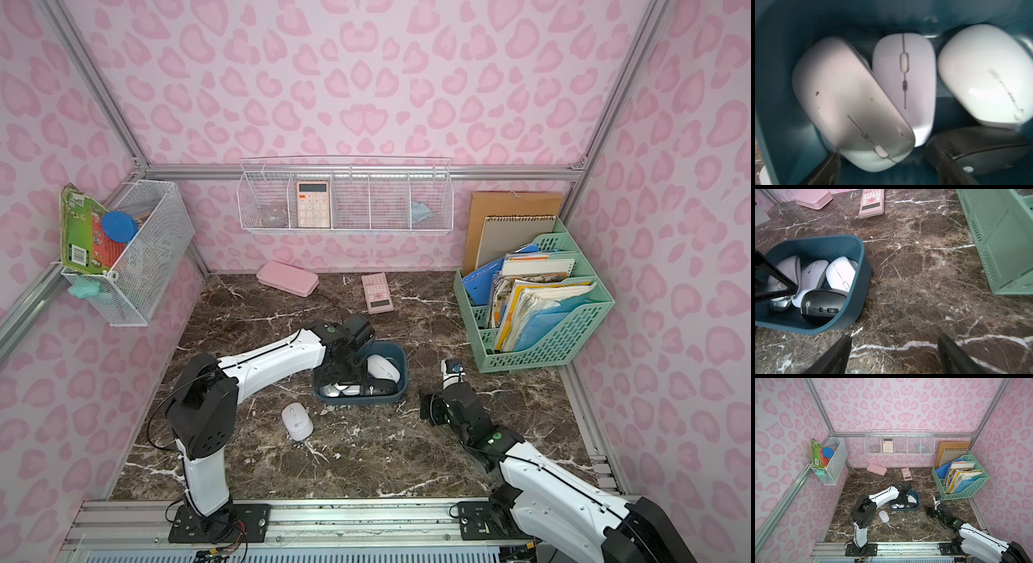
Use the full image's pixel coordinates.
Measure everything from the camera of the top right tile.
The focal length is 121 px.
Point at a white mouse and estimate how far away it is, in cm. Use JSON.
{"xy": [986, 79], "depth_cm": 9.5}
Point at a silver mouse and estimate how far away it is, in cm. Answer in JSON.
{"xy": [840, 95], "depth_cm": 8.1}
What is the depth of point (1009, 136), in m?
0.106
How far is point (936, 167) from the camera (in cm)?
11.7
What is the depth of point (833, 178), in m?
0.083
